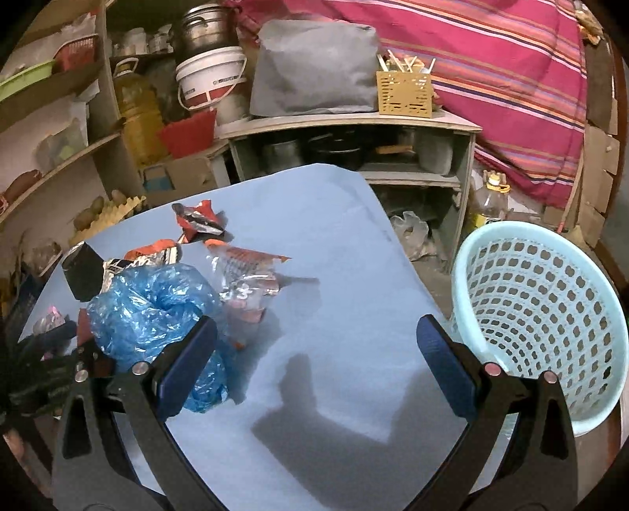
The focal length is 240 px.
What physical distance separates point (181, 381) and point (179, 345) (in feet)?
0.048

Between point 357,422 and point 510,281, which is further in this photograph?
point 510,281

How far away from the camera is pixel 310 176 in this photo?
16.06 inches

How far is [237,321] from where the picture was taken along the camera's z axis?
7.64 inches

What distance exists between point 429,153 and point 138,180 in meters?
0.984

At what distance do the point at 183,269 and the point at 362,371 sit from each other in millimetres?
136

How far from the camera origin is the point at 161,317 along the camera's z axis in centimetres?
12.1

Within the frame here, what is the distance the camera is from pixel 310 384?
14.5 centimetres

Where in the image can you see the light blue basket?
(550, 315)

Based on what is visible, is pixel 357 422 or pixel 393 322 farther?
pixel 393 322

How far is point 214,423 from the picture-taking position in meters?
0.124

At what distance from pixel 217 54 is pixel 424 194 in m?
1.005

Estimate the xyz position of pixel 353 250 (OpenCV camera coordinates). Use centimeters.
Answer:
(4.0, 0.0, 24.6)

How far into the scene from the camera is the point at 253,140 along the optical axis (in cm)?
76.9

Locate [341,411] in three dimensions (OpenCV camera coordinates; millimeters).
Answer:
(17, 101, 127)

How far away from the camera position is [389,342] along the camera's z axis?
0.160m

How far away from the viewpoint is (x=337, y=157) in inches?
28.57

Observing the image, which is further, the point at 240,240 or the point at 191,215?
the point at 240,240
